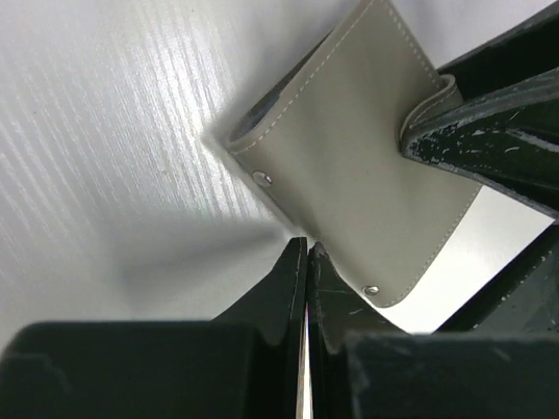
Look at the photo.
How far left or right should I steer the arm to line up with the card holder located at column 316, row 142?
Right 4 mm.
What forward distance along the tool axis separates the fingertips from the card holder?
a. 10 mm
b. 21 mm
b.
